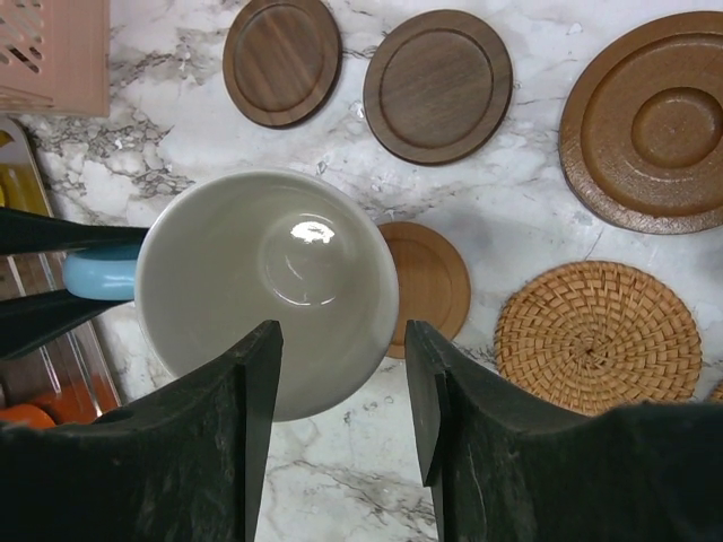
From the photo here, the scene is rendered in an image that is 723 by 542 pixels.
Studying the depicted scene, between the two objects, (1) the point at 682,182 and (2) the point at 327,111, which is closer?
(1) the point at 682,182

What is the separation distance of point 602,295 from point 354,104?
19.2 cm

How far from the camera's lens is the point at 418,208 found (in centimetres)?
28.5

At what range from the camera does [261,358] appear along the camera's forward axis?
11.7 centimetres

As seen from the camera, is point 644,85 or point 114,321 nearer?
point 644,85

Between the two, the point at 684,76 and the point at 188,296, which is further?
the point at 684,76

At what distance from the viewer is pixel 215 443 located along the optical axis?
79 mm

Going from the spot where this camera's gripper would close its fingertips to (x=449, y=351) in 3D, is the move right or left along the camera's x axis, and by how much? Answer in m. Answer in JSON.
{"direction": "right", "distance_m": 0.028}

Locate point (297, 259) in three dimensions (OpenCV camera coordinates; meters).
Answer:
(-0.028, -0.006, 0.188)

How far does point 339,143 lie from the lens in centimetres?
29.7

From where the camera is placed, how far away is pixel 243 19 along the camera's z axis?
30.2 cm

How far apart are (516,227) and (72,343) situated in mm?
399

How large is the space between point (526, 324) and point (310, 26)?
0.768 ft

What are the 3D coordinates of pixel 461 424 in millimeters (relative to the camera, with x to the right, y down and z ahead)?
(16, 25, 73)

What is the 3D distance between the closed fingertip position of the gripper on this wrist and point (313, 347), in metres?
0.029

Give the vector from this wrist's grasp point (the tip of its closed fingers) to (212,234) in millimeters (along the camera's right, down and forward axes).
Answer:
(-47, -32, 10)

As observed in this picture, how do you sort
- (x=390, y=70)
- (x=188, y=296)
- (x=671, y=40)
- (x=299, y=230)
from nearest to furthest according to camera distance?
1. (x=188, y=296)
2. (x=299, y=230)
3. (x=671, y=40)
4. (x=390, y=70)

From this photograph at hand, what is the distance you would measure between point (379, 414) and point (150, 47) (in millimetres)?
326

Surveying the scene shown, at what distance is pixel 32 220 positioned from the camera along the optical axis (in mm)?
147

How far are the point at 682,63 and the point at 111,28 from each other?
1.292 ft

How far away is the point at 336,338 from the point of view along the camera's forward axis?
169mm

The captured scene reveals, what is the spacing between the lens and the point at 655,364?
0.803 feet

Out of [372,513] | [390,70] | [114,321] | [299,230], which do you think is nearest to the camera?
[299,230]

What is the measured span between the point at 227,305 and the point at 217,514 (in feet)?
0.328

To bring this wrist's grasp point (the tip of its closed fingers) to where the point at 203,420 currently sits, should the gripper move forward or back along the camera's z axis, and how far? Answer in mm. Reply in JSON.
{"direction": "back", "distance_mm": 75}

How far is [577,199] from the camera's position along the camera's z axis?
25.2 centimetres

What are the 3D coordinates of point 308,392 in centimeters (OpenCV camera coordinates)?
(-1.9, 4.1, 15.2)
